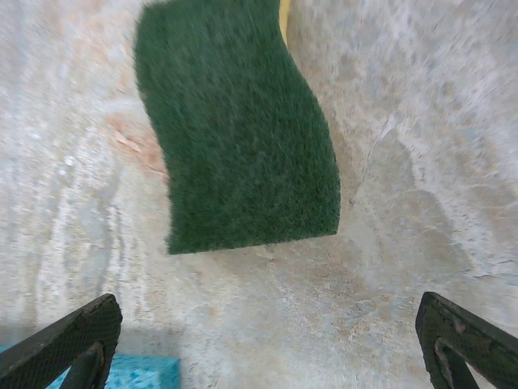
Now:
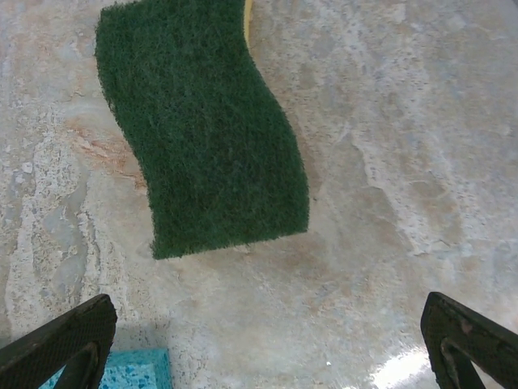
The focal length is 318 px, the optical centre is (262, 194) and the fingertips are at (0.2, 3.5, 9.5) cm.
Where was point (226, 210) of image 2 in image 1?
[247, 204]
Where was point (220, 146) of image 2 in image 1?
[245, 134]
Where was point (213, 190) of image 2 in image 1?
[234, 181]
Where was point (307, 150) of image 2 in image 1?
[345, 147]
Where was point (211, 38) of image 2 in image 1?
[243, 24]
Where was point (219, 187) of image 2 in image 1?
[241, 179]
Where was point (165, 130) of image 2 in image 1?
[190, 118]
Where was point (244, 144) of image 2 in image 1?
[270, 133]
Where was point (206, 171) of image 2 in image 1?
[228, 161]
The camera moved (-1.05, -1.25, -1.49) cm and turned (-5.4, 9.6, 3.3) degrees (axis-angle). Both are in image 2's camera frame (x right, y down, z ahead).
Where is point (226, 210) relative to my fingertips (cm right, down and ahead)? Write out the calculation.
Match in image 1: (247, 204)
Lens distortion: small
Without the rotation = (247, 204) rotated by (5.4, -9.6, -3.3) degrees = (192, 176)
Parallax in x = 192 - 226 = -34 px
Pixels from centre = 192 - 262 = -70 px
Depth = (focal length × move right - pixels from centre × move ahead) / parallax = (318 × (-1.05) - (-70) × (-1.49)) / (-34) = (-333.9 - 104.3) / (-34) = -438.2 / (-34) = 12.9 cm
Right of the camera = (x - centre x) × depth / focal length = (226 - 262) × 12.9 / 318 = -1.5 cm
Down from the camera = (y - centre y) × depth / focal length = (210 - 194) × 12.9 / 318 = 0.6 cm
Offset = (right, down, depth) - fingertips = (-1.5, 0.6, 12.9) - (0.2, 3.5, 9.5) = (-1.7, -2.9, 3.4) cm
Would the fingertips close on that exact spot? no
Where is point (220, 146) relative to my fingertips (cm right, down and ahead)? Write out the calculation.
Match in image 1: (245, 134)
Lens distortion: small
Without the rotation = (245, 134) rotated by (5.4, -9.6, -3.3) degrees = (185, 103)
Parallax in y = 103 - 146 = -43 px
Pixels from centre = 103 - 194 = -91 px
Depth = (focal length × move down - pixels from centre × move ahead) / parallax = (318 × (-1.25) - (-91) × (-1.49)) / (-43) = (-397.5 - 135.59) / (-43) = -533.09 / (-43) = 12.4 cm
Right of the camera = (x - centre x) × depth / focal length = (220 - 262) × 12.4 / 318 = -1.6 cm
Down from the camera = (y - centre y) × depth / focal length = (146 - 194) × 12.4 / 318 = -1.9 cm
Offset = (right, down, depth) - fingertips = (-1.6, -1.9, 12.4) - (0.2, 3.5, 9.5) = (-1.8, -5.4, 2.9) cm
Would the fingertips close on that exact spot? no
